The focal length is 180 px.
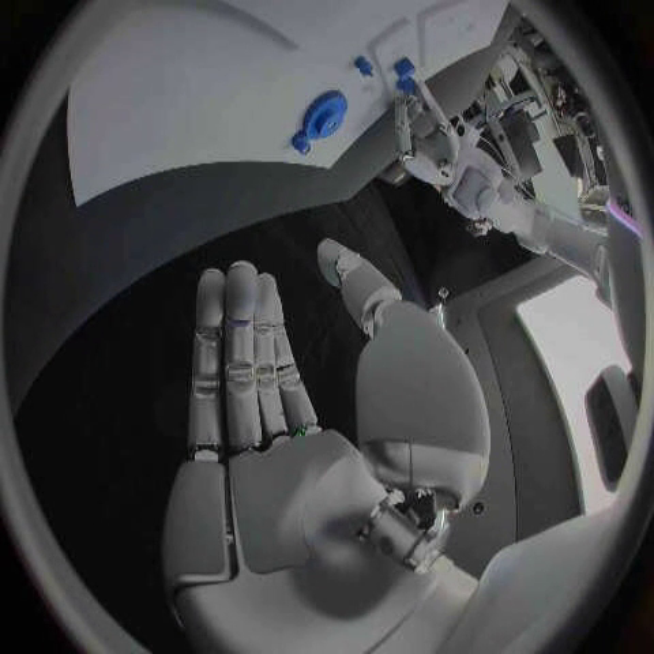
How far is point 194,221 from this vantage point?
7.32 inches

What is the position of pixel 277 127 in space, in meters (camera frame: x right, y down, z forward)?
(-0.048, -0.173, 0.154)

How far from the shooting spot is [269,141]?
0.542ft

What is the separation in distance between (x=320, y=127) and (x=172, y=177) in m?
0.167

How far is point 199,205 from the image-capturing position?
0.564 ft

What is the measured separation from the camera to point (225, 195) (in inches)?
7.75

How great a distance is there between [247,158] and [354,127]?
7.98 inches

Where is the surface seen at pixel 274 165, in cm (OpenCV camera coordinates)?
(-6.6, -18.2, 22.0)

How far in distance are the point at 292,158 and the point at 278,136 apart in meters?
0.064

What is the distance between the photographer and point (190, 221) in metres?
0.179

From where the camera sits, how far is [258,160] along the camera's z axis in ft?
0.602

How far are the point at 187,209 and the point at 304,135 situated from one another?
15.7 cm

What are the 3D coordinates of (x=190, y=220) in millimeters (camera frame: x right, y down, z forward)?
(-160, -103, 177)

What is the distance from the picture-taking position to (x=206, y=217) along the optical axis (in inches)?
7.90

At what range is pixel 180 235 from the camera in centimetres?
18.2

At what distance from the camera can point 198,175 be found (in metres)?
0.136

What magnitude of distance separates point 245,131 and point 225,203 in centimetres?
9.9
